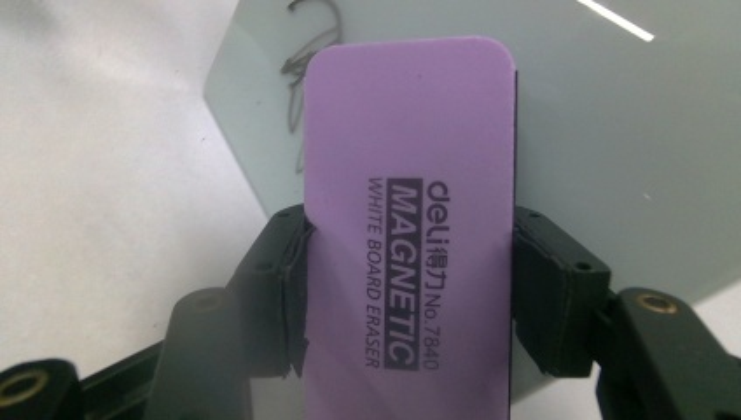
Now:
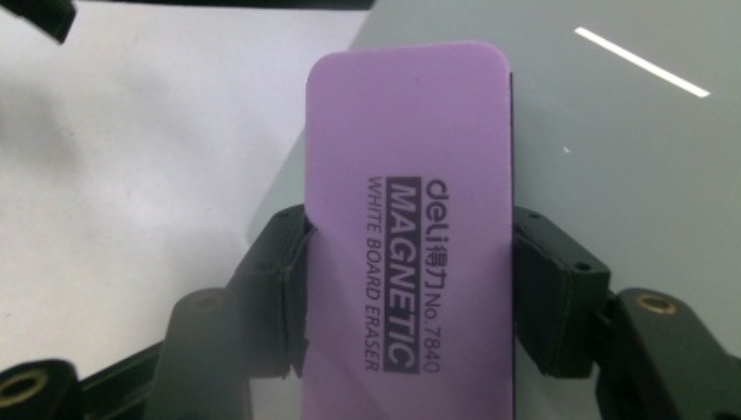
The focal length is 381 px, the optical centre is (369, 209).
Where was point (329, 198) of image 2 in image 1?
moved
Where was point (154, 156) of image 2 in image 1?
[123, 27]
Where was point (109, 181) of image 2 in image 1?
[79, 42]
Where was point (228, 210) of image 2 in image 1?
[193, 74]
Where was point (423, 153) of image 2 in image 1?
moved
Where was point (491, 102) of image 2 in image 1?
moved
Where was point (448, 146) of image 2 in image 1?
moved
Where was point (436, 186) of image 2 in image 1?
moved
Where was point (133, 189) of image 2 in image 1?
[103, 51]
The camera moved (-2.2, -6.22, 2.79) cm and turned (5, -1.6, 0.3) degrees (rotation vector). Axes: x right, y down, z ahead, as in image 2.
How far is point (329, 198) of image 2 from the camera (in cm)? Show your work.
Match in image 1: it moved, so can't triangulate
Depth by eye ~ 8.2 cm
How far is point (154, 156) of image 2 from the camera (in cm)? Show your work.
Match in image 1: (123, 27)
Lens distortion: small
Corrected for the turn = (123, 27) rotated by (-5, 1.6, -0.3) degrees = (145, 70)
Shift in y = 70 - 156 = -86 px
Pixels from centre = 70 - 209 = -139 px
Depth = (focal length * move down - pixels from centre * move ahead) / shift = (381 * (-6.22) - (-139) * 2.79) / (-86) = (-2369.82 - (-387.81)) / (-86) = -1982.01 / (-86) = 23.0 cm
